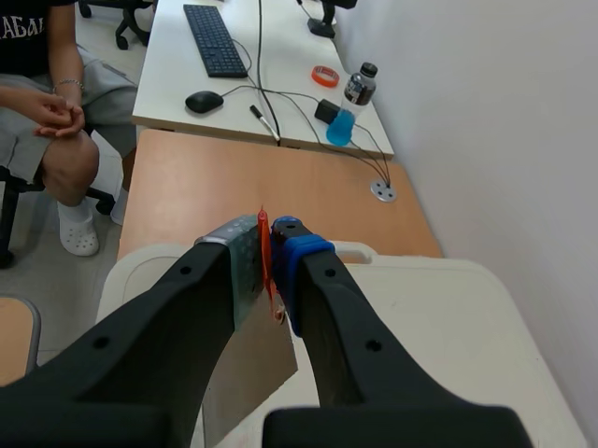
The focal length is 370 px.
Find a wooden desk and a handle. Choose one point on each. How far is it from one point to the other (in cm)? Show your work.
Wooden desk: pixel (281, 200), depth ≈ 81.5 cm
Handle: pixel (263, 245), depth ≈ 12.1 cm
Offset in the image plane ≈ 6.8 cm
Depth offset = 81.5 - 12.1 = 69.4 cm
Total distance = sqrt(offset in the image plane^2 + depth offset^2) = sqrt(6.8^2 + 69.4^2) = 69.7 cm
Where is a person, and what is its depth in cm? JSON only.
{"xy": [56, 104], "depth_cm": 81.0}
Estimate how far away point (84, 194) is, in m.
1.02
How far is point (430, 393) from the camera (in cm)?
5.6
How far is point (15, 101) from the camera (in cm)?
78.2
